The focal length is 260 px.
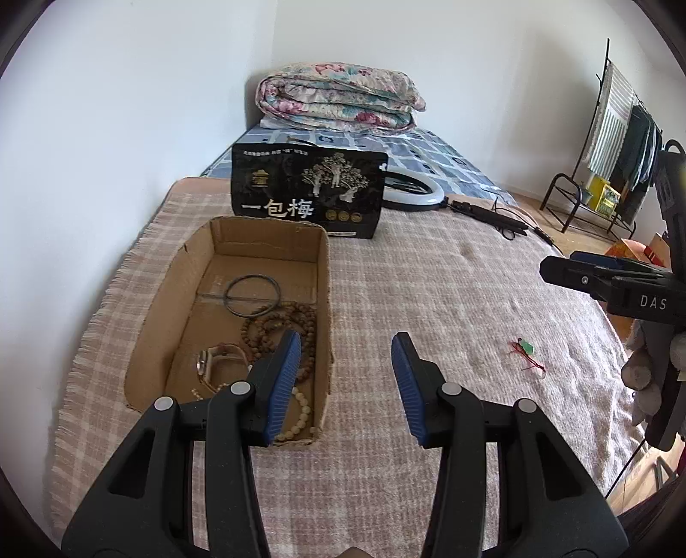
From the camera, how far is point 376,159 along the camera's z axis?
1.190 ft

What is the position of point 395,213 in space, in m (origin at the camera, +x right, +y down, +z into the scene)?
(0.104, -0.117, 0.523)

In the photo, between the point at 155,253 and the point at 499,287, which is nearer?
the point at 155,253

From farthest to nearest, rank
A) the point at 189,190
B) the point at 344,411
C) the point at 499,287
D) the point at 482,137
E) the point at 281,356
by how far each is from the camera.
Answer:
the point at 482,137 > the point at 189,190 > the point at 499,287 > the point at 344,411 > the point at 281,356

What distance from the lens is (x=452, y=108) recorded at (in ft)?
4.528

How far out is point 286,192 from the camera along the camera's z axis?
0.383m

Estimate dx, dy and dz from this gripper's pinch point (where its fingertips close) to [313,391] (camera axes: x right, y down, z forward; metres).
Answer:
(-0.029, 0.080, 0.103)

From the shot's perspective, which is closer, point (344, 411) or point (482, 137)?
point (344, 411)

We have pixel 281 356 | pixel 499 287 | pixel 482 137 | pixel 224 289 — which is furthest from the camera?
pixel 482 137

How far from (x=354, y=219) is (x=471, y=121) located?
1625 mm

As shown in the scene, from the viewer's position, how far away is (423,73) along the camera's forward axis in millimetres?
1227

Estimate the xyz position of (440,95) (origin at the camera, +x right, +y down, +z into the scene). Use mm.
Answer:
(606, -1105, 1323)

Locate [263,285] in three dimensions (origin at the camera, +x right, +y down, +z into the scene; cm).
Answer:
(-10.1, 1.9, 32.5)

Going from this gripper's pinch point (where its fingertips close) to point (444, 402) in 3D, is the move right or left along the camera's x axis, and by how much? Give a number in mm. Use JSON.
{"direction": "right", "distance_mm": 30}

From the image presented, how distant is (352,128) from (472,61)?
3.469ft

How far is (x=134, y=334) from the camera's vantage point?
0.241 meters

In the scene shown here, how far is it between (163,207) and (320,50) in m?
1.332

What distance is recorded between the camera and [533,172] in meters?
1.675

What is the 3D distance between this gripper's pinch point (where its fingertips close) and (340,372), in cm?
14.9

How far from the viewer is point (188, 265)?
0.936 feet

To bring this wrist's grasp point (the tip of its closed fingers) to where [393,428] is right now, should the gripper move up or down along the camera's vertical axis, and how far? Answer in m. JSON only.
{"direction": "down", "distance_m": 0.118}

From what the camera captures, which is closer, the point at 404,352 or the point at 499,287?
the point at 404,352

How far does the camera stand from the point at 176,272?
25.6 centimetres

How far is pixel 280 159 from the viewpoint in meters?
0.355

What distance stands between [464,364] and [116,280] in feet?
1.616

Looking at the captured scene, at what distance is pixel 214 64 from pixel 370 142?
2.191 feet

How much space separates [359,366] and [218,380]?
0.149 metres
